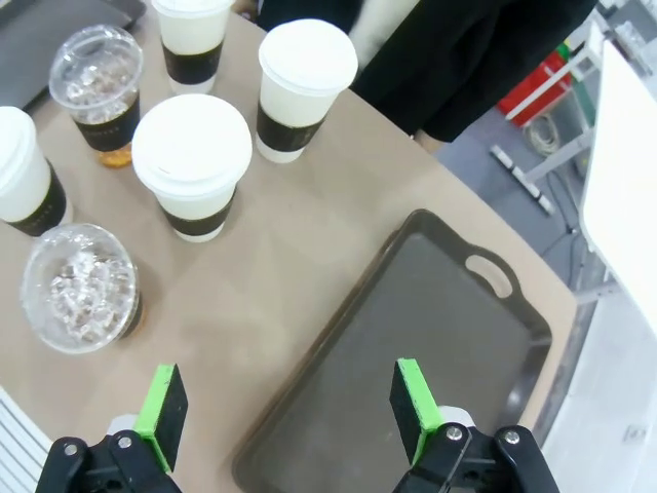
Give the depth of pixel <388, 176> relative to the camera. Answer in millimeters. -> 480 millimeters.
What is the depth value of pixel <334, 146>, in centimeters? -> 46.8 centimeters.
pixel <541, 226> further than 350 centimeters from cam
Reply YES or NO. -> NO.
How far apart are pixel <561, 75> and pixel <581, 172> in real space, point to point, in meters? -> 0.880 meters.
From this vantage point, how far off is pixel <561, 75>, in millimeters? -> 1512 millimeters.
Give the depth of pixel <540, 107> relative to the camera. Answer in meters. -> 1.845 meters.
